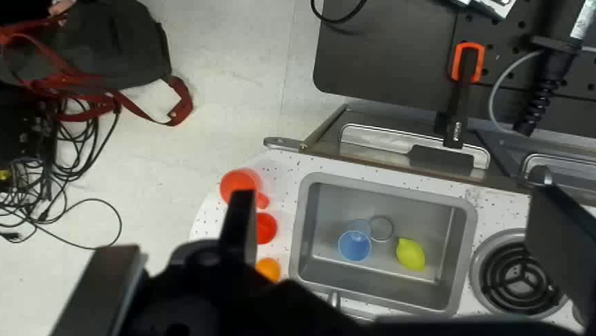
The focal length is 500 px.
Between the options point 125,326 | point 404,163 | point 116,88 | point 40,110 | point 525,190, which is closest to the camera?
point 125,326

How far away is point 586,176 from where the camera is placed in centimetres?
77.5

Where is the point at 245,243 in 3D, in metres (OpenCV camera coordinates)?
(-0.013, 0.019, 0.129)

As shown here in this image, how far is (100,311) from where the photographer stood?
9.7 cm

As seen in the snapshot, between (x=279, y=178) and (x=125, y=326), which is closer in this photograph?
(x=125, y=326)

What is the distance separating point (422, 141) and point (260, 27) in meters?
0.63

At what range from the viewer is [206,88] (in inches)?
53.25

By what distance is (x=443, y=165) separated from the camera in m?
0.79

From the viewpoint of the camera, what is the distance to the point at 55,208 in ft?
5.11

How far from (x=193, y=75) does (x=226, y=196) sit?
2.319 feet

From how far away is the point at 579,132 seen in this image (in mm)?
514

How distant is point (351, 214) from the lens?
2.635 ft

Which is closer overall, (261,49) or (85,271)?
(85,271)

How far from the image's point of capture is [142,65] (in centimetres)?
123.3

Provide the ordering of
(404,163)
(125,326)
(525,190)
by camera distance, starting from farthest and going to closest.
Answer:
(404,163) > (525,190) > (125,326)

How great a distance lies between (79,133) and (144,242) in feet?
1.21

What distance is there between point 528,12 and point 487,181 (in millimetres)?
294

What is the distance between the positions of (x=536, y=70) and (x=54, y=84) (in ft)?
3.23

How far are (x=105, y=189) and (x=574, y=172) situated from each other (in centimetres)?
123.6

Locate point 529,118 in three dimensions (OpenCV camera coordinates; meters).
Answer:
(0.231, -0.050, 0.498)

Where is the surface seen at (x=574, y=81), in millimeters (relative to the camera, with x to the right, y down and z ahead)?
(280, -88, 501)

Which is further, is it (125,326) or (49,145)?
(49,145)

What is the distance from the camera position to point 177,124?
1388 mm
